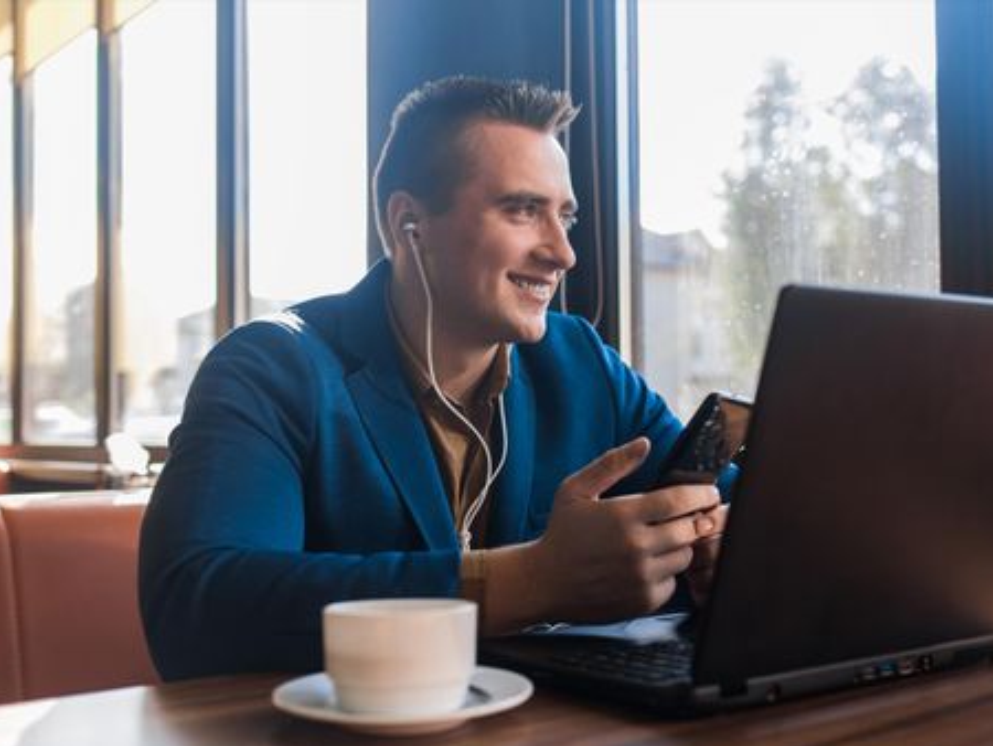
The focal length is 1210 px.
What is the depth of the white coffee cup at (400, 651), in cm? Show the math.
Endpoints: (323, 656), (476, 656)
Actual size: about 9.2 cm
Apparent size = 476 - 323 = 153 px
Distance from the camera = focal length * actual size / apparent size = 1210 * 9.2 / 153 = 72.8 cm
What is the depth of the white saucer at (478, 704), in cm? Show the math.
Endpoints: (271, 702), (533, 693)
Actual size: about 16.5 cm
Apparent size = sqrt((533 - 271)^2 + (702 - 693)^2) = 262 px
Distance from the camera = focal length * actual size / apparent size = 1210 * 16.5 / 262 = 76.2 cm
